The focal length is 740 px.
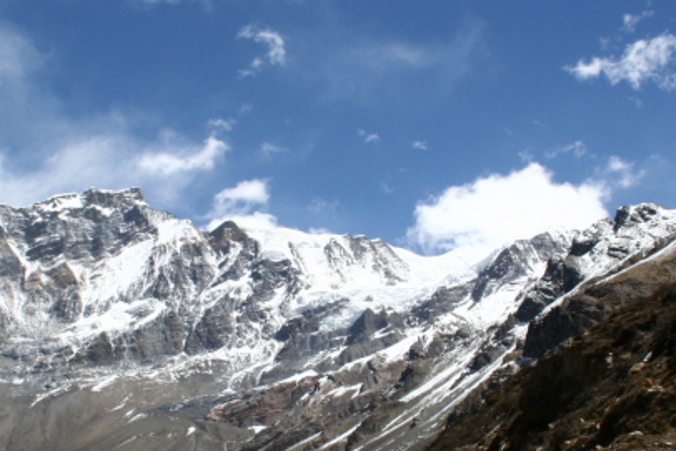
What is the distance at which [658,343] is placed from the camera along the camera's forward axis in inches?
1052

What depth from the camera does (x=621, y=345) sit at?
102 ft

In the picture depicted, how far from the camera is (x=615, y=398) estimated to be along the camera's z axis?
24.9 meters

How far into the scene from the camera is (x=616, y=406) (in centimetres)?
2275

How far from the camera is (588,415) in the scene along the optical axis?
25654mm

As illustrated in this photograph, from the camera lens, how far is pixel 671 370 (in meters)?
22.8

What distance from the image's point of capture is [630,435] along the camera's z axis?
2046 cm
